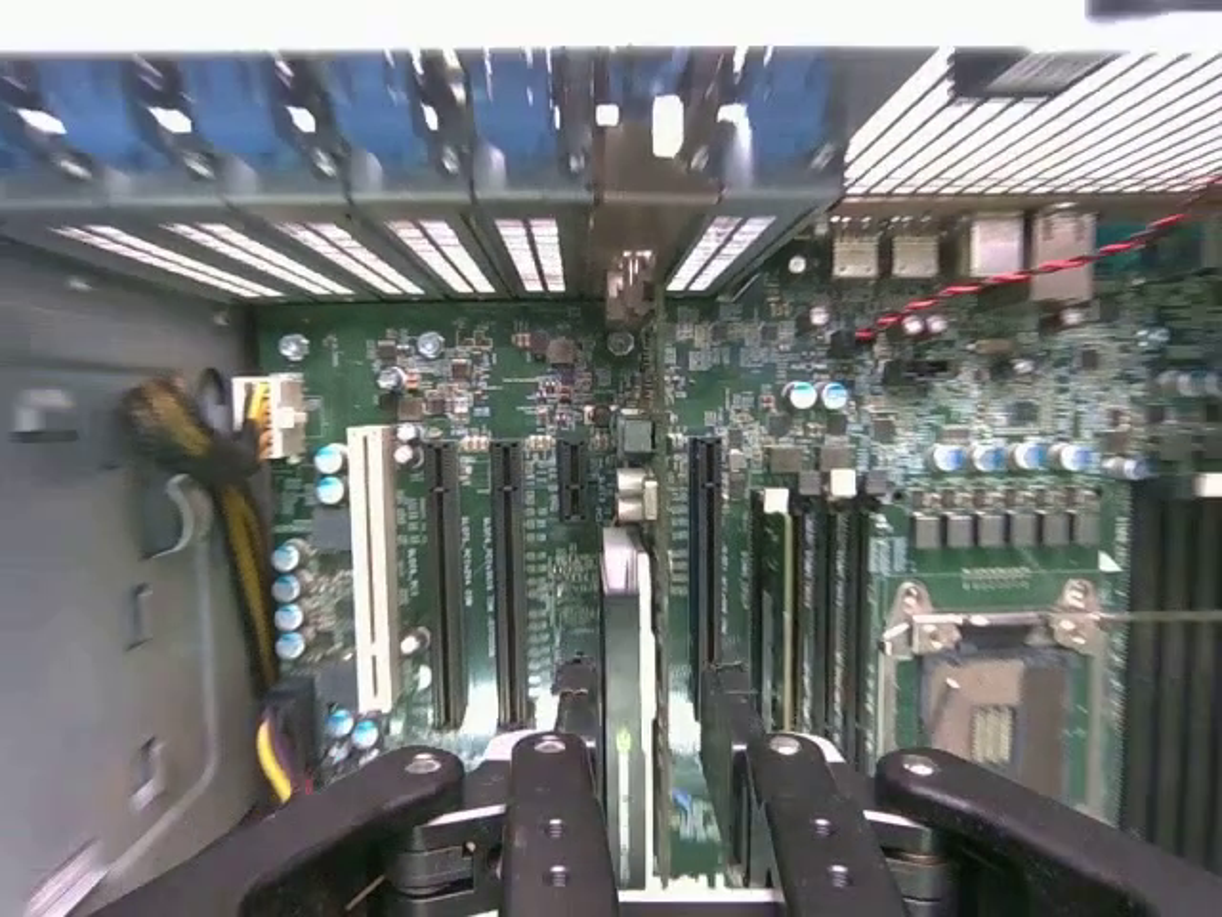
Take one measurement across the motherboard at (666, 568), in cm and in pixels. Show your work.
Physical size: about 27.3 cm
Edge pixels: (277, 625), (1131, 501)
Size in the image = sqrt((1131 - 277)^2 + (625 - 501)^2) = 863 px
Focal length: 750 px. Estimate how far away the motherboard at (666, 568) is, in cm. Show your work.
Depth = focal length * physical size / size in the image = 750 * 27.3 / 863 = 23.7 cm
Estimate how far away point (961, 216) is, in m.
0.21
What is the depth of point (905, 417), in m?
0.24
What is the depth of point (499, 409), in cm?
23.3
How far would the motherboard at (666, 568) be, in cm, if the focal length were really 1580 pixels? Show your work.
Depth = focal length * physical size / size in the image = 1580 * 27.3 / 863 = 50.0 cm
